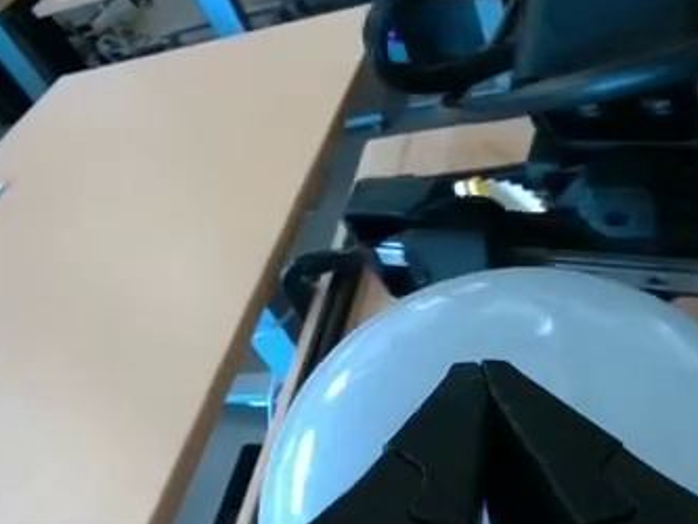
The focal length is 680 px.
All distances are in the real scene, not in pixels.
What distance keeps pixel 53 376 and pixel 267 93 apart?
49.8 cm

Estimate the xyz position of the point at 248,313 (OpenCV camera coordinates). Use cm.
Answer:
(-9.9, 5.2, 70.1)

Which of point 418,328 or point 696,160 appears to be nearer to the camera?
point 418,328

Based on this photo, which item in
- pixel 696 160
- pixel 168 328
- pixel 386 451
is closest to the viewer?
pixel 386 451

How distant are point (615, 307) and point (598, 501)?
0.070 metres

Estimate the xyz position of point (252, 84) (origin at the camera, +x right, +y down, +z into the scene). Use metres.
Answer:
(-0.143, -0.268, 1.058)

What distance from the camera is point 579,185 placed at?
18.8 centimetres

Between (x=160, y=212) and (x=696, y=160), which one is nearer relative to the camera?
(x=696, y=160)

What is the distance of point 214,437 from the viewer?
62.8cm

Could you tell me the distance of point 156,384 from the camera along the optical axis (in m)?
0.675

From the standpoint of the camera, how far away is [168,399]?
25.76 inches

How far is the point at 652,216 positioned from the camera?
0.180m

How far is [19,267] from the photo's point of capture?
3.080 ft

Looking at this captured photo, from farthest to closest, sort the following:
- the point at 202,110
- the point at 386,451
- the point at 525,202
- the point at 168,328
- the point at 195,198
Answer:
the point at 202,110
the point at 195,198
the point at 168,328
the point at 525,202
the point at 386,451

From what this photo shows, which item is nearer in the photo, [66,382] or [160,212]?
[66,382]

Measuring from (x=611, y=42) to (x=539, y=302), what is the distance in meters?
0.070

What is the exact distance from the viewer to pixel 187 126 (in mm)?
1042

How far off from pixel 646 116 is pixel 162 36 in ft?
10.534

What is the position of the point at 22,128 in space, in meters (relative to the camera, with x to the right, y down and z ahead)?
(-0.585, -0.239, 1.296)

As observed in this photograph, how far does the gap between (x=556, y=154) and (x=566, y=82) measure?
3.7 cm

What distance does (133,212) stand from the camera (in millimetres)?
923

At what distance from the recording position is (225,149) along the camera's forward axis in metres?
0.948

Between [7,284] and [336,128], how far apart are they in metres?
0.467
